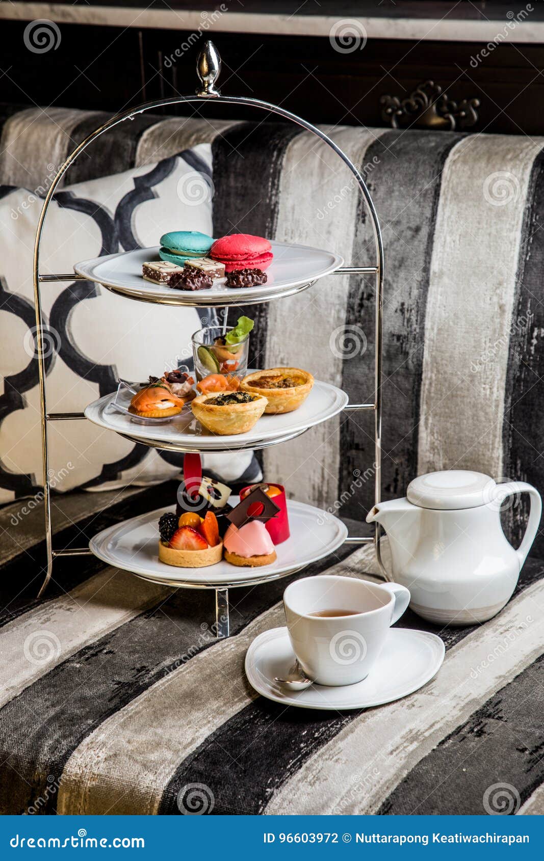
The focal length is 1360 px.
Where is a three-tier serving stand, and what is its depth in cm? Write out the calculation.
Position in the image: (184, 299)
Edge pixels: (214, 50), (219, 636)
Size in pixels = sqrt((219 - 214)^2 + (636 - 50)^2) = 586 px
Physical size ≈ 45.4 cm
Distance = focal length * physical size / size in pixels = 1360 * 45.4 / 586 = 105.4 cm
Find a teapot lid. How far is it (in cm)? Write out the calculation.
Position in the image: (451, 489)
Edge pixels: (406, 491), (496, 486)
Size in pixels = sqrt((496 - 406)^2 + (491 - 486)^2) = 90 px
Physical size ≈ 6.9 cm
Distance = focal length * physical size / size in pixels = 1360 * 6.9 / 90 = 104.3 cm
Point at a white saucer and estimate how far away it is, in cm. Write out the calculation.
Position in the image: (373, 690)
Edge pixels: (245, 674), (440, 666)
Size in pixels = sqrt((440 - 245)^2 + (674 - 666)^2) = 195 px
Physical size ≈ 14.2 cm
Distance = focal length * physical size / size in pixels = 1360 * 14.2 / 195 = 99.0 cm
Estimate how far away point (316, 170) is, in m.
1.274
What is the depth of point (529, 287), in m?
1.158
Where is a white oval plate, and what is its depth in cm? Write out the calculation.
Position in the image: (276, 286)
Edge pixels: (74, 270), (343, 263)
Size in pixels = sqrt((343 - 74)^2 + (270 - 263)^2) = 269 px
Physical size ≈ 20.7 cm
Distance = focal length * physical size / size in pixels = 1360 * 20.7 / 269 = 104.7 cm
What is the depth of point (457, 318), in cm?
119.6
